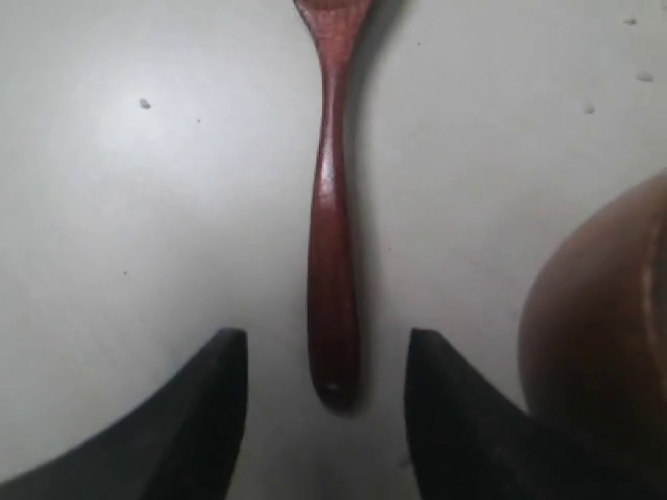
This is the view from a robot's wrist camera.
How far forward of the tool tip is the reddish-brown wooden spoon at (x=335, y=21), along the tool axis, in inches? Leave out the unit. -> 3.3
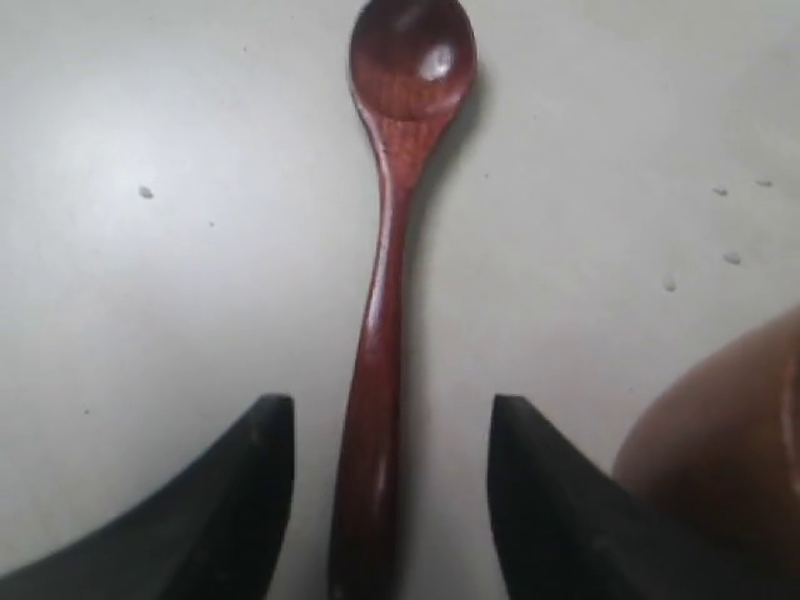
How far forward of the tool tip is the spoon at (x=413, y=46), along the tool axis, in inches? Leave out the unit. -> 3.8
